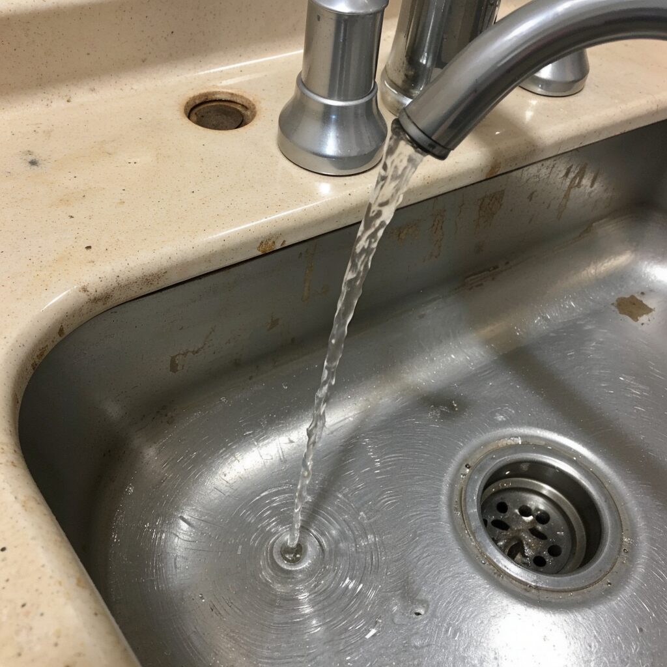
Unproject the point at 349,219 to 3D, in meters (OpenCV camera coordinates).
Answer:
(0.01, -0.08, 0.45)

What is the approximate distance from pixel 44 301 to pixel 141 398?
14 centimetres

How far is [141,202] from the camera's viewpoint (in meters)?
0.42

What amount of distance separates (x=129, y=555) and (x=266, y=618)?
0.35 ft

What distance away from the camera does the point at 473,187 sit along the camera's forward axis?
0.53 meters

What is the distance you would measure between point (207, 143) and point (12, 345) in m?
0.22

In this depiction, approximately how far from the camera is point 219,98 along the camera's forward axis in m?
0.52

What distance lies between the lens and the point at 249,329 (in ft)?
1.63

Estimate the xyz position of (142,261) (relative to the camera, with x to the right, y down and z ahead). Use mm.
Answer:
(-116, -44, 386)

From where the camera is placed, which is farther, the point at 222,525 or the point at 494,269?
the point at 494,269

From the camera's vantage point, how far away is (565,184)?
61 cm

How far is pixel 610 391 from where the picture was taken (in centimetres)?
61

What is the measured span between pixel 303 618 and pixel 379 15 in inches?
16.3

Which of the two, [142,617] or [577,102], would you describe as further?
[577,102]

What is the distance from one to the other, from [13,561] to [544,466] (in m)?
0.45

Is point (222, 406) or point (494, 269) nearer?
point (222, 406)

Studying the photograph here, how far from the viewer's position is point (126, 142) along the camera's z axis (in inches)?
18.3

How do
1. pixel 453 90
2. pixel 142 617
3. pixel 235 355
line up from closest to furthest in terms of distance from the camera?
pixel 453 90
pixel 142 617
pixel 235 355

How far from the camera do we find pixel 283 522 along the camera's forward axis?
50 cm

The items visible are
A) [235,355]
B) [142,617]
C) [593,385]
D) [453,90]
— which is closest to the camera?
[453,90]

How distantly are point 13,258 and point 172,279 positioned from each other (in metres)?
0.09

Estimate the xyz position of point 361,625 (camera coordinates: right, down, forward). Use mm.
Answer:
(20, 210, 454)

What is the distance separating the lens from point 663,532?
0.53 meters
